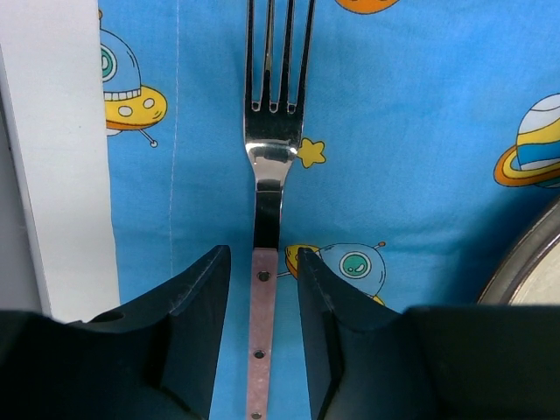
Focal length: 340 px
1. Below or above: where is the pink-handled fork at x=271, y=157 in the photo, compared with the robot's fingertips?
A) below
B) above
B
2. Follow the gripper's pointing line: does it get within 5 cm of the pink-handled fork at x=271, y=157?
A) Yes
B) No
A
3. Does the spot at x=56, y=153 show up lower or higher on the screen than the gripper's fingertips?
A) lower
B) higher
B
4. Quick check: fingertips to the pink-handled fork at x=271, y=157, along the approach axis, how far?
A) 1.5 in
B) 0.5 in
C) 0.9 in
C
